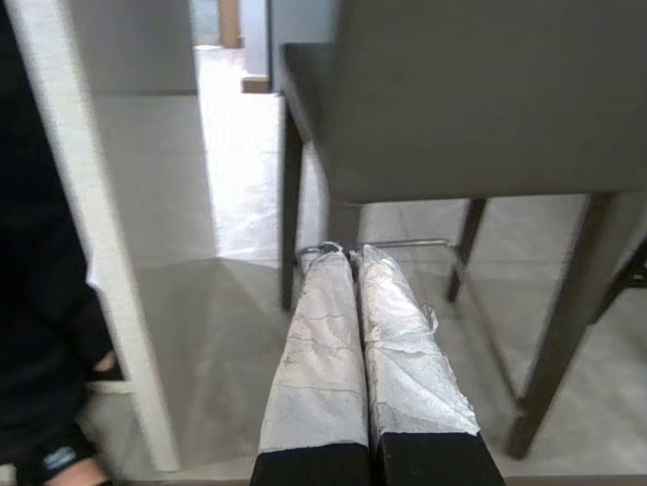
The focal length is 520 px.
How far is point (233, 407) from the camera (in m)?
0.992
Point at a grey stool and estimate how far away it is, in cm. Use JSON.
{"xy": [476, 99], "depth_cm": 47.3}
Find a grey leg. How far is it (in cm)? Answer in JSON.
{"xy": [608, 213], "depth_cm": 60.0}
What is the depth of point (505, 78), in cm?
46.3
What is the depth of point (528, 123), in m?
0.496
